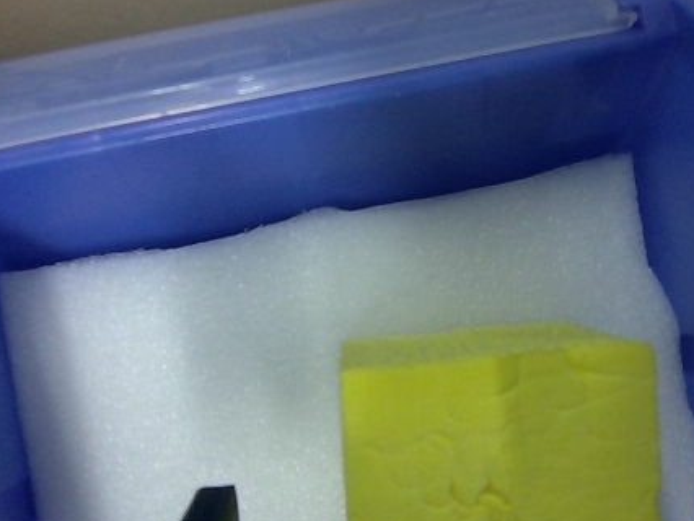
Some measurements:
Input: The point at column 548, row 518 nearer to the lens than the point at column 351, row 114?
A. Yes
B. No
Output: A. Yes
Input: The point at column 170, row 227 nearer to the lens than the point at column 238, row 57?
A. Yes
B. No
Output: B. No
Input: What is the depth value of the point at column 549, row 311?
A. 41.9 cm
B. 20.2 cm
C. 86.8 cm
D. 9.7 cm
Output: B. 20.2 cm
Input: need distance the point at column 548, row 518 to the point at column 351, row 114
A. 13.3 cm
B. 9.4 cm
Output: B. 9.4 cm
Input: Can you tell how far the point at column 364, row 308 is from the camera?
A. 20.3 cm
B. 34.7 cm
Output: A. 20.3 cm
